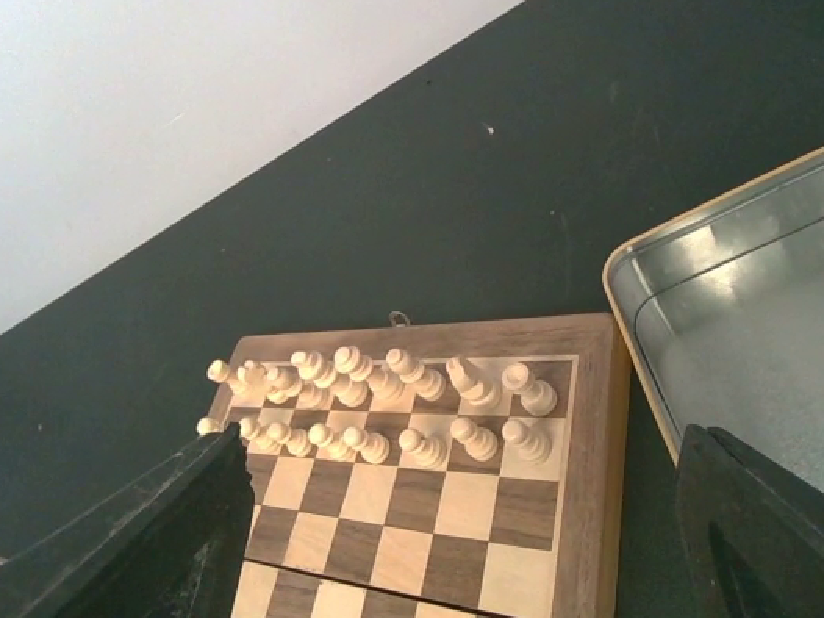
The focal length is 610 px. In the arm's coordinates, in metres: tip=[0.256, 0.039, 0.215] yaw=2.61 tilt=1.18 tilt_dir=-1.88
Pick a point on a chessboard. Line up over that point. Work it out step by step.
Chessboard: at (463, 538)
Where the gripper would land: below the picture
Error right in the picture: about -0.099 m
Error up in the picture: about 0.038 m
Picture right, in the arm's axes = (cos(yaw), sin(yaw)) = (cos(2.61), sin(2.61)) = (-0.862, 0.507)
Picture up, in the arm's axes = (-sin(yaw), cos(yaw)) = (-0.507, -0.862)
Move = error right * picture right + error up * picture up = -0.099 * (-0.862, 0.507) + 0.038 * (-0.507, -0.862) = (0.066, -0.083) m
New position = tip + move = (0.256, 0.039) + (0.066, -0.083) = (0.322, -0.044) m
Distance to move = sqrt(0.066^2 + (-0.083)^2) = 0.106 m
Lined up already (within 0.02 m)? 0.106 >= 0.02, so no
